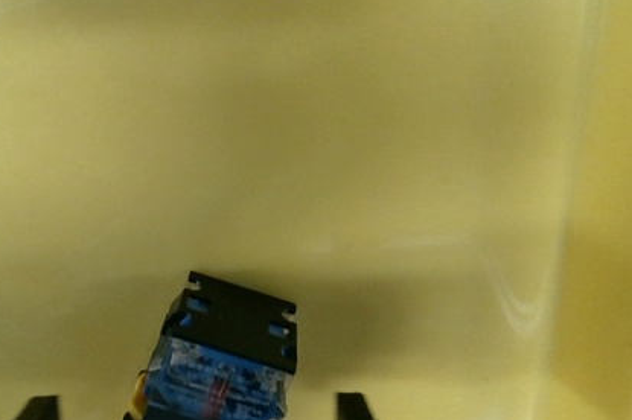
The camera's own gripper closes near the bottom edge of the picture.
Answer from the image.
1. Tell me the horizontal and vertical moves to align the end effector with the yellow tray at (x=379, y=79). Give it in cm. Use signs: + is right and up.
[4.4, 9.0]
